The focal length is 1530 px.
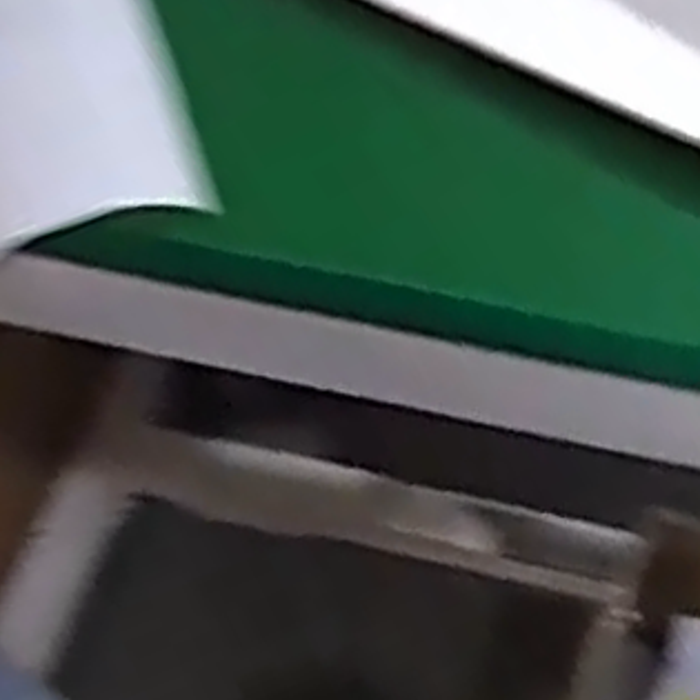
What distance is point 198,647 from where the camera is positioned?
1.20m

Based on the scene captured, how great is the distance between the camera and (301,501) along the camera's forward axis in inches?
46.60

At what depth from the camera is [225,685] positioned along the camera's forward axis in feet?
3.92

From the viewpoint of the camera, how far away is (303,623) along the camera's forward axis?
1206 millimetres

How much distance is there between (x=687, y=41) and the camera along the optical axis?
420 millimetres

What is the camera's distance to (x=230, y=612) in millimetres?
1205

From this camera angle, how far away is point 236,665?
3.943 feet

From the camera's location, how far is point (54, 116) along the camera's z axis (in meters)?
0.46

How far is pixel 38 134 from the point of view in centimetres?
45.3
